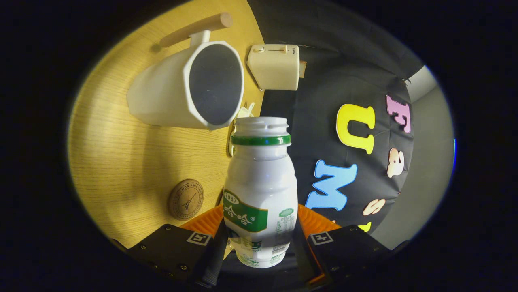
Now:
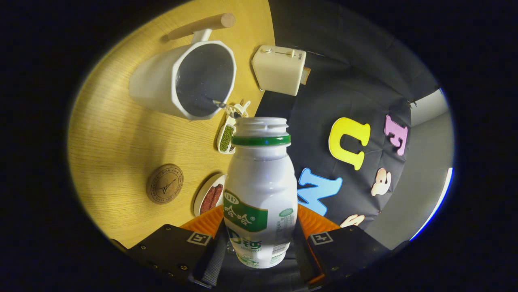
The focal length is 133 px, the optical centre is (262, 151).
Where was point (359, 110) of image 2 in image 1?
[359, 94]
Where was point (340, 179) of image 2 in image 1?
[354, 166]
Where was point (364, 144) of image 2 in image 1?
[371, 127]
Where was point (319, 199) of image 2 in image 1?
[337, 189]
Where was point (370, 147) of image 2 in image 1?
[377, 129]
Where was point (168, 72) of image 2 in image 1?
[178, 79]
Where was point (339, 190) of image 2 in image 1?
[356, 177]
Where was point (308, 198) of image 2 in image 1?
[326, 190]
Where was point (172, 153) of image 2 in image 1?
[188, 168]
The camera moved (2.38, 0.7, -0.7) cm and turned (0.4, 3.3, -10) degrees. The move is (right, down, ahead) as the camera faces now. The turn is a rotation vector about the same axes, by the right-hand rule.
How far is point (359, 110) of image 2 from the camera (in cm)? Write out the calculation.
Match in image 1: (359, 94)
Lens distortion: too large to triangulate
Estimated depth ~ 75.2 cm
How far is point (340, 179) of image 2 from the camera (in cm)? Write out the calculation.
Match in image 1: (354, 166)
Lens distortion: too large to triangulate
Estimated depth ~ 73.9 cm
